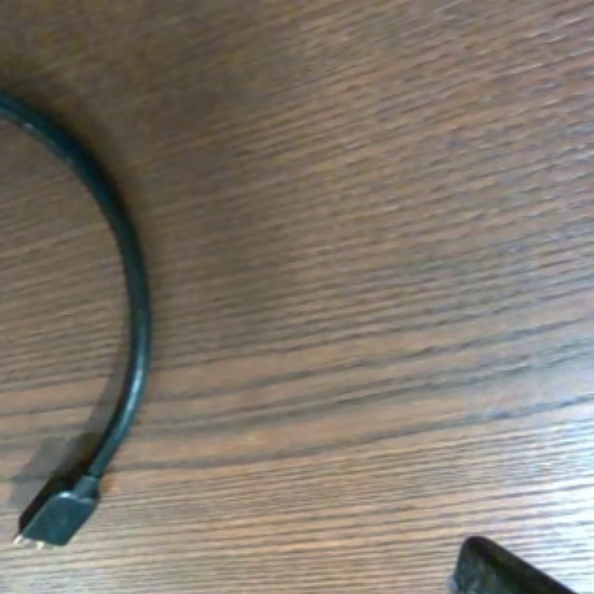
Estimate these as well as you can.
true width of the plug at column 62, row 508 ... 0.016 m
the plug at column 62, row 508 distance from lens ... 0.179 m
